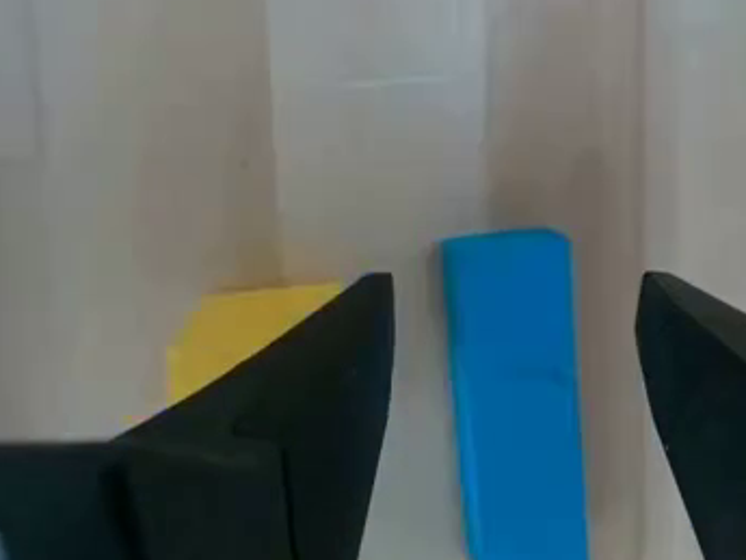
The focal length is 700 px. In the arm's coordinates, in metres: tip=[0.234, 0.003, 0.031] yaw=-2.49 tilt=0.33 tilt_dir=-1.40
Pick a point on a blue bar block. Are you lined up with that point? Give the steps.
Blue bar block: pixel (513, 388)
Where the gripper would land: (486, 272)
Offset right in the picture ≈ 0.006 m
Offset up in the picture ≈ -0.023 m
Picture right, in the arm's axes = (cos(yaw), sin(yaw)) = (cos(-2.49), sin(-2.49)) = (-0.795, -0.606)
Picture up, in the arm's axes = (-sin(yaw), cos(yaw)) = (0.606, -0.795)
Move = offset right × picture right + offset up × picture up = 0.006 × (-0.795, -0.606) + (-0.023) × (0.606, -0.795) = (-0.019, 0.015) m
New position = tip + move = (0.234, 0.003) + (-0.019, 0.015) = (0.215, 0.018) m
Length of the move = √((-0.019)² + 0.015²) = 0.024 m
Lined up (within 0.02 m)? 0.024 ≥ 0.02, so no
